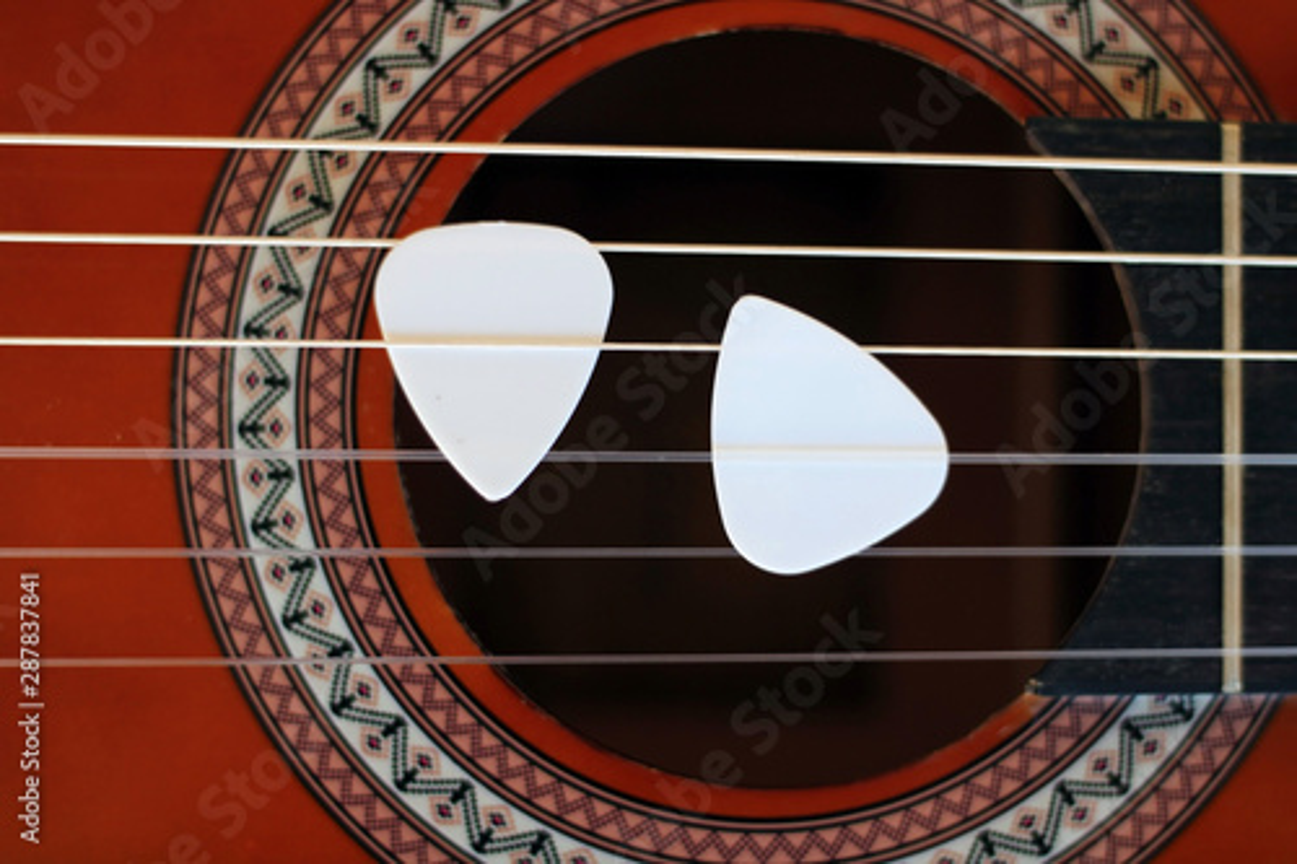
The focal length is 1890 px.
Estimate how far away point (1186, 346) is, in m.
0.209
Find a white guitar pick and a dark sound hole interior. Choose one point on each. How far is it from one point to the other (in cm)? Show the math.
White guitar pick: at (486, 338), depth ≈ 20.2 cm
Dark sound hole interior: at (680, 406), depth ≈ 21.2 cm
Offset across the image ≈ 2.2 cm
Depth offset = 21.2 - 20.2 = 1.0 cm
Total distance = √(offset across the image² + depth offset²) = √(2.2² + 1.0²) = 2.4 cm
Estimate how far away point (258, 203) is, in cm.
21.5
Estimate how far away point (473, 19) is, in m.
0.216
